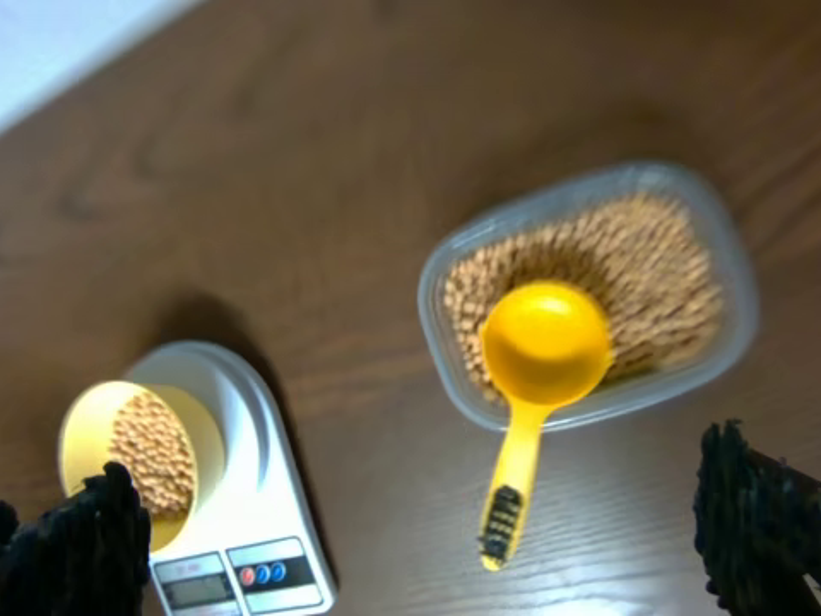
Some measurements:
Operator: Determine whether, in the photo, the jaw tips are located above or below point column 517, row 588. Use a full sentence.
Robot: In the photo, the jaw tips are above point column 517, row 588.
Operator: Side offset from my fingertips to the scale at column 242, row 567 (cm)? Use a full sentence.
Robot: The left/right displacement of the scale at column 242, row 567 relative to the tool tip is 12.3 cm to the left.
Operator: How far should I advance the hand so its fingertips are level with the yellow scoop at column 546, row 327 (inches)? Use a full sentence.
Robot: Projected onto the approach axis, the distance from the fingertips to the yellow scoop at column 546, row 327 comes to 7.6 in.
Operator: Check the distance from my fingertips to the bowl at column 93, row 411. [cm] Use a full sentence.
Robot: The bowl at column 93, row 411 lies roughly 37.4 cm from the fingertips.
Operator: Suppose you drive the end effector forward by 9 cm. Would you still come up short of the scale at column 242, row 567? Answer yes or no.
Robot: yes
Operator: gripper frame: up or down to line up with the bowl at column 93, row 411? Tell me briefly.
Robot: Shift down.
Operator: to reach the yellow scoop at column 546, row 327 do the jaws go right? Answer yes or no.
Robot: yes
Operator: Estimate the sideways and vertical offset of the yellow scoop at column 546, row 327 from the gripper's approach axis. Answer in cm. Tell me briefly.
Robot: Move 7.6 cm to the right and 6.3 cm down.
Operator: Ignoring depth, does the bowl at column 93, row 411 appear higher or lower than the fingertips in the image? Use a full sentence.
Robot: The bowl at column 93, row 411 is higher in the image.
